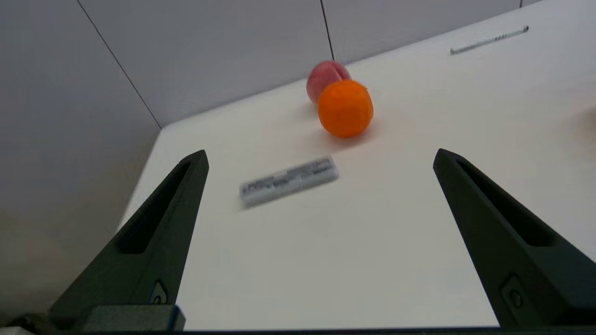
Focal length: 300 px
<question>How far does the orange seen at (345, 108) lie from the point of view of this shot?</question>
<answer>39.3 cm</answer>
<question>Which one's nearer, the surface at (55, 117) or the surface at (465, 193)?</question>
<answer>the surface at (465, 193)</answer>
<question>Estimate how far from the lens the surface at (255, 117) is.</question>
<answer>56.1 cm</answer>
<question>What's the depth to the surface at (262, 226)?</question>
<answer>34.6 cm</answer>
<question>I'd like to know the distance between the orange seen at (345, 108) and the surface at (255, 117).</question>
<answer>22.2 cm</answer>
